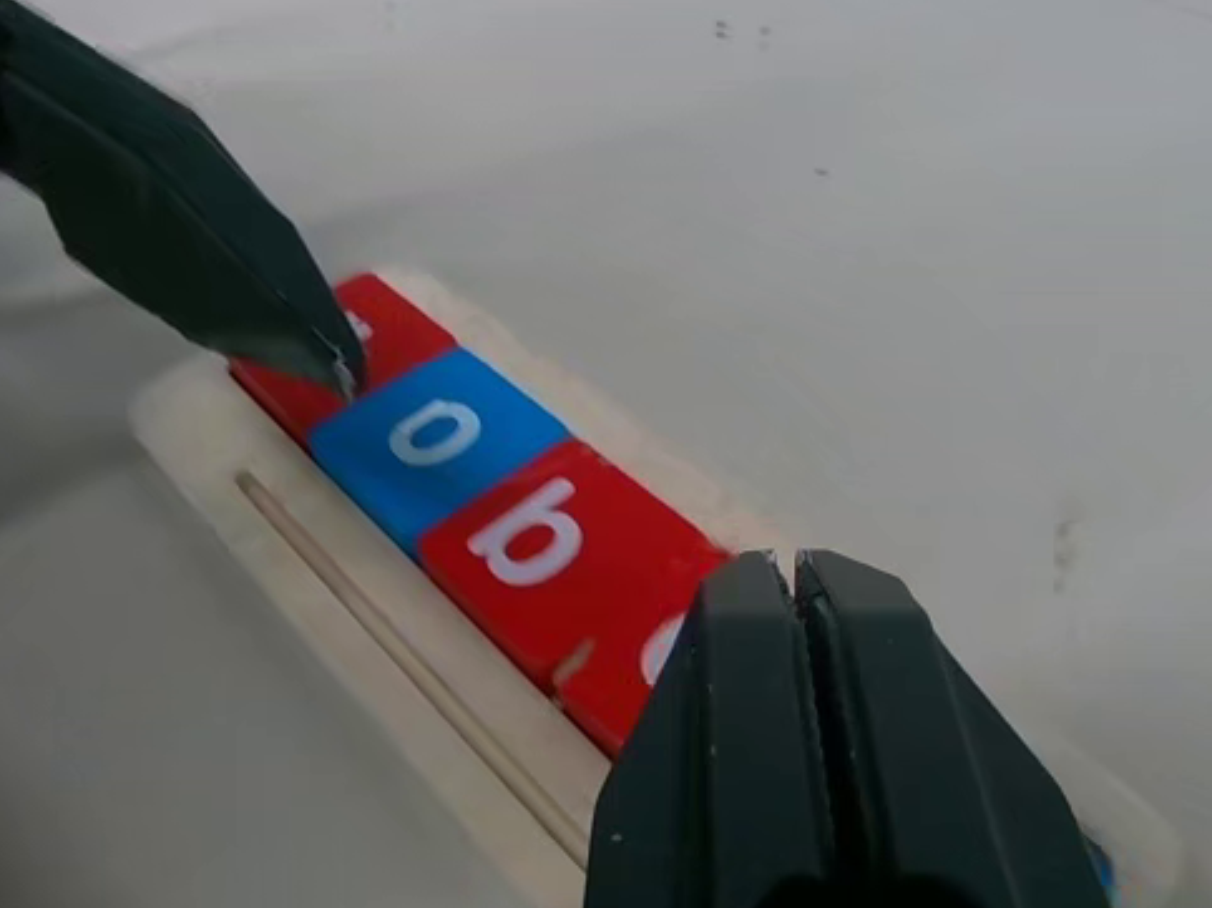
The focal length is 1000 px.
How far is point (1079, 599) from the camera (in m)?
0.147
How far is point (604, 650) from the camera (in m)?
0.128
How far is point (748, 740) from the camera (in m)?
0.065
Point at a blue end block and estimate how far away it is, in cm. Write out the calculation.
Pixel: (451, 426)
Endpoints: (352, 499), (509, 382)
Size in the image = √((509 - 352)² + (499 - 382)²) = 196 px
Physical size ≈ 3.2 cm
Distance = focal length · physical size / size in the image = 1000 · 3.2 / 196 = 16.3 cm
